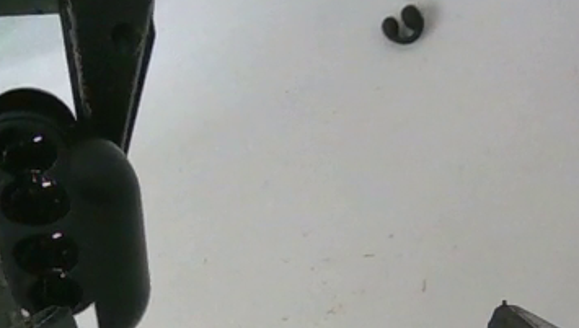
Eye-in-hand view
Of the pair the surface at x=101, y=12 and the surface at x=415, y=74, the one farther out is the surface at x=415, y=74.
The surface at x=309, y=278 lies at roughly 16.5 inches from the camera.
Between the surface at x=43, y=46 and the surface at x=527, y=191, the one closer to the camera is the surface at x=527, y=191.
